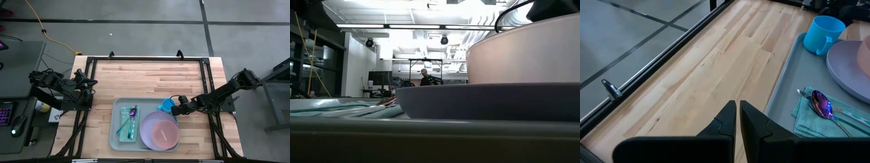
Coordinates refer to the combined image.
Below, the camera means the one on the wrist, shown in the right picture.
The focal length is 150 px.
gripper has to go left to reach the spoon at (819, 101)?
No
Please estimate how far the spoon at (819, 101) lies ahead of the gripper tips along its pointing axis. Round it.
21 centimeters
